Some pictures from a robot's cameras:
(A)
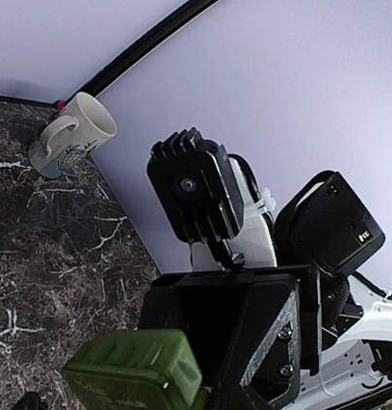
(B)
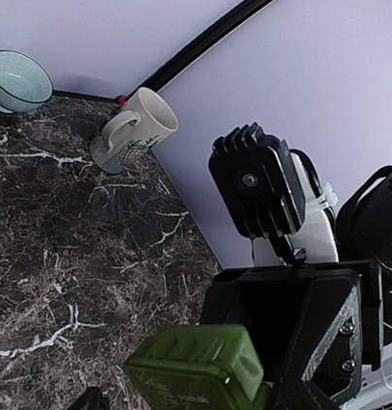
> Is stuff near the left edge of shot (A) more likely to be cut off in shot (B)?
No.
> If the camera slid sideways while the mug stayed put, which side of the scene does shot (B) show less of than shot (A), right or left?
Right.
